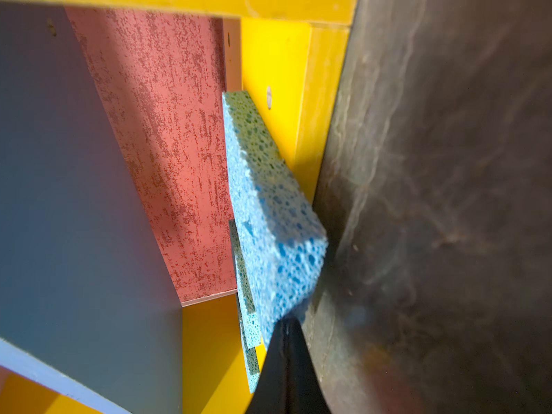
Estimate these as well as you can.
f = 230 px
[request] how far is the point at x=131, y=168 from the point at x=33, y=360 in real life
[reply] ~0.387 metres
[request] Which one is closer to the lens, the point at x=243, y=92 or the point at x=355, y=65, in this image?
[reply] That would be the point at x=355, y=65.
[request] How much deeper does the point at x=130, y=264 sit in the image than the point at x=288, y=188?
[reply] 0.162 metres more distance.
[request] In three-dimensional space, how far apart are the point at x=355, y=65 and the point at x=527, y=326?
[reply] 0.063 metres
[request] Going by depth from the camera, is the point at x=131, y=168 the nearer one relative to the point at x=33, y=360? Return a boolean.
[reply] false
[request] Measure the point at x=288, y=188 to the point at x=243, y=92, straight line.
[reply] Roughly 0.083 metres.
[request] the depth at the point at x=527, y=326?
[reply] The camera is 0.034 metres from the point at x=527, y=326.
